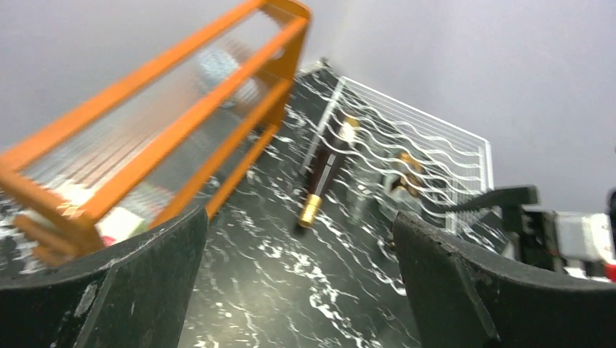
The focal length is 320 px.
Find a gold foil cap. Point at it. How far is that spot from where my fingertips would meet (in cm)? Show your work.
Where the fingertips would meet: at (297, 214), depth ~ 14.9 cm
Gold foil cap: at (313, 199), depth ~ 62.4 cm
Forward = object depth - fingertip depth = 62.4 - 14.9 = 47.5 cm
Right of the fingertips ~ 2.4 cm
Down from the fingertips ~ 2.7 cm
Straight-line distance = sqrt(forward**2 + right**2 + down**2) = sqrt(47.5**2 + 2.4**2 + 2.7**2) = 47.6 cm
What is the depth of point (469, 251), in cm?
9.1
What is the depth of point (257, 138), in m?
0.75
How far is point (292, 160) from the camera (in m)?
0.73
